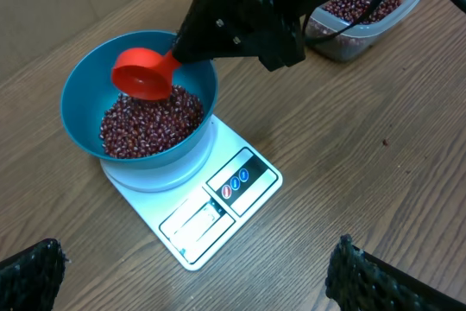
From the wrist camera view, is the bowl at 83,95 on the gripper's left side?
yes
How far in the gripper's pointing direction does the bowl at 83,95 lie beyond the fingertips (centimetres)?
25.1
